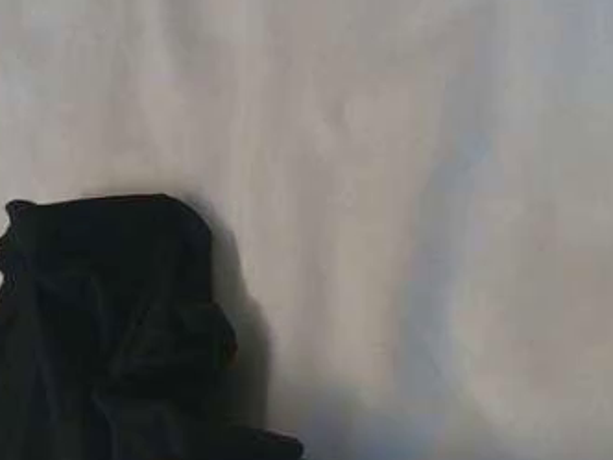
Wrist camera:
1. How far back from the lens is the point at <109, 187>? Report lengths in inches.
14.1 inches
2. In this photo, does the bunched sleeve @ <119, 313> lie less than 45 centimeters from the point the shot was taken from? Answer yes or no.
yes
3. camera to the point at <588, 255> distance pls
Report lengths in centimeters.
18.3 centimeters
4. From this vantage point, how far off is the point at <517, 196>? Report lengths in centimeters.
20.1 centimeters
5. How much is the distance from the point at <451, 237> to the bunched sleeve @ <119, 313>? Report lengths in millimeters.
140 millimeters
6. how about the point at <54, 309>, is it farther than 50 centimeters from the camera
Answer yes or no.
no
